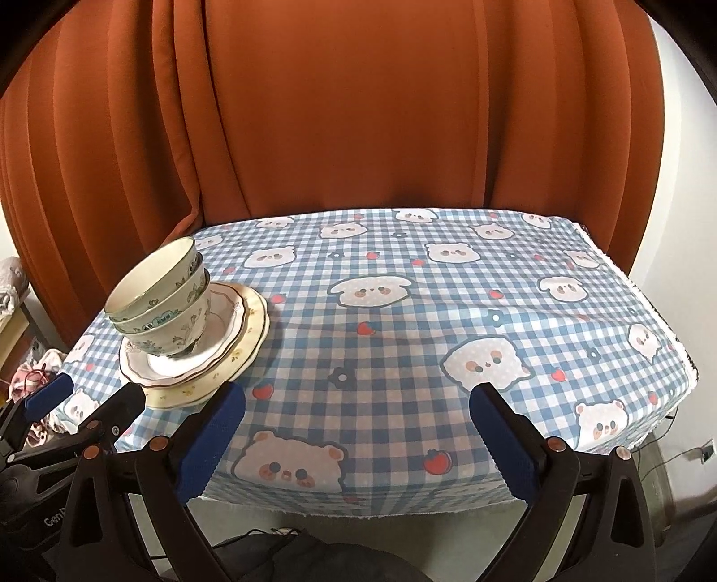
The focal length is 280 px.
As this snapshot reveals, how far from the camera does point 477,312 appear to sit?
338 millimetres

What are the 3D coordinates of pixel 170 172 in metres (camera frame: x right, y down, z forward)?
(-0.522, -0.376, 0.573)

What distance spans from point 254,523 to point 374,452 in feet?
2.88

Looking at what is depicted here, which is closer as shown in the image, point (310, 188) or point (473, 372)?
point (473, 372)

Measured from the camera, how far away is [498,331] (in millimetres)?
316

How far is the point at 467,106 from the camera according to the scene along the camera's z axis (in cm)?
44.8

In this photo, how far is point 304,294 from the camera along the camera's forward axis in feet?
1.29

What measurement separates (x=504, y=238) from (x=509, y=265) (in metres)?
0.12

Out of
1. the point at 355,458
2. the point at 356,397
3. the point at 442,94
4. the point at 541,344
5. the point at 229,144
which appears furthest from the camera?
the point at 229,144

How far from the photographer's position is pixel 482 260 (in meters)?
0.45

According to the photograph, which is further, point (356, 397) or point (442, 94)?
point (442, 94)

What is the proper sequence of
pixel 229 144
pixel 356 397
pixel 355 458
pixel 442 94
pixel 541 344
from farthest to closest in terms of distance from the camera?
1. pixel 229 144
2. pixel 442 94
3. pixel 541 344
4. pixel 356 397
5. pixel 355 458

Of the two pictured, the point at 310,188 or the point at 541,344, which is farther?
the point at 310,188

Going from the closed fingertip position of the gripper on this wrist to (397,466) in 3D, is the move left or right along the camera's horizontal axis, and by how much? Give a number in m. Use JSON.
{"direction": "right", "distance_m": 0.033}

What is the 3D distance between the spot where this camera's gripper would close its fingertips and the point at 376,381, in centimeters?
15.2

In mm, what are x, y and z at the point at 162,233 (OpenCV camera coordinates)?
(-555, -210, 626)

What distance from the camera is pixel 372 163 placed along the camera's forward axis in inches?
22.28

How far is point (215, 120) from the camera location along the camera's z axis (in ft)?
1.50

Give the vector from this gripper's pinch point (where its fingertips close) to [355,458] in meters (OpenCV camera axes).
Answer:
(-0.003, 0.093, 0.082)

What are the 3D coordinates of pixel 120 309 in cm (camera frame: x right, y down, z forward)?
(-20.9, 0.2, 17.8)

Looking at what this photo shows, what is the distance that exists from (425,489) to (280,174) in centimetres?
65.1

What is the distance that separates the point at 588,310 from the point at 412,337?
1.030 ft

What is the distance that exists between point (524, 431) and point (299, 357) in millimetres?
262

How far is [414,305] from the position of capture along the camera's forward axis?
359mm

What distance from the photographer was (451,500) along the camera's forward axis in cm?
20.4

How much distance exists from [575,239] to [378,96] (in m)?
0.59

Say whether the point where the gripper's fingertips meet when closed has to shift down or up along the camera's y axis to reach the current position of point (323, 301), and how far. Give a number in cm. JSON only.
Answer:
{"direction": "up", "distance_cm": 4.3}
